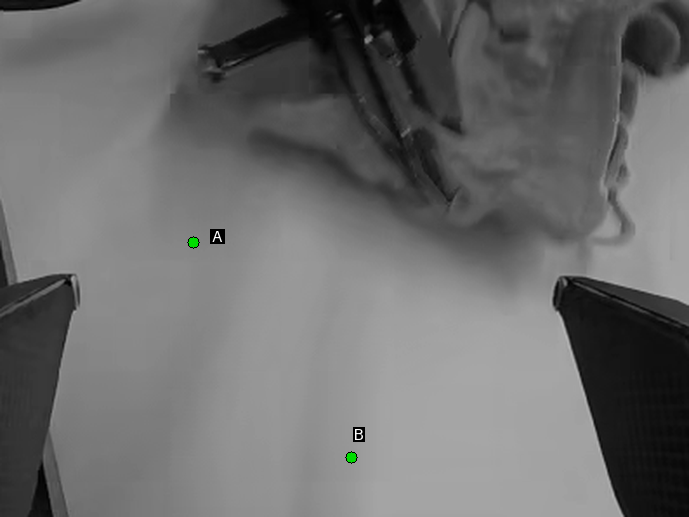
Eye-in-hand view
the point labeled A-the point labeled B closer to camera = the point labeled B
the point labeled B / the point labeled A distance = 10.1 cm
